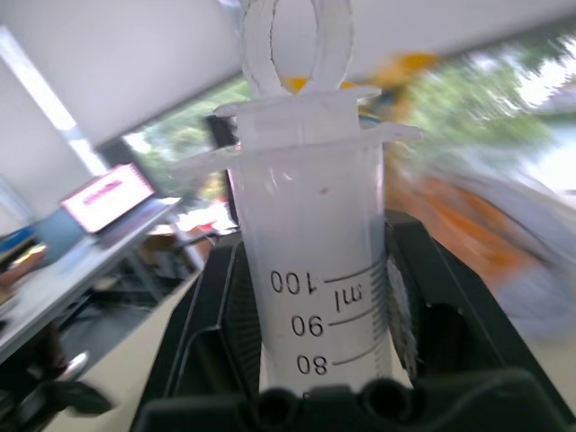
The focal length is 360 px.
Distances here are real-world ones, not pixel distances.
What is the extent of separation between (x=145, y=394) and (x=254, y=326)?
2.8 cm

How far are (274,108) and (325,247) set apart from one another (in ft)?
0.101

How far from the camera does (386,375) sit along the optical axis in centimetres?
9.2

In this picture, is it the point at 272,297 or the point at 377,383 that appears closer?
the point at 377,383

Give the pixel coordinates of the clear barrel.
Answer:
[319,270]

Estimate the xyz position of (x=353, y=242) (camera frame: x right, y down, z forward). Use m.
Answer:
(0.015, 0.006, 0.078)

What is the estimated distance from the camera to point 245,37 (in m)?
0.072

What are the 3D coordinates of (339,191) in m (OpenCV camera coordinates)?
(0.012, -0.005, 0.075)

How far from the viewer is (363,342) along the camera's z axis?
3.34 inches

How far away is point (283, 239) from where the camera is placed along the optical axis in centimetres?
7.8

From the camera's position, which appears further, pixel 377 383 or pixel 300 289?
pixel 300 289

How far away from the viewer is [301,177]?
0.073 m

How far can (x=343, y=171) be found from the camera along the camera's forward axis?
0.243ft

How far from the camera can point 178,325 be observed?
6.7cm

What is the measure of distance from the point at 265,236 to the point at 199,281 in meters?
0.018

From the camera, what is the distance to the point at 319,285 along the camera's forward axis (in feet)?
0.260
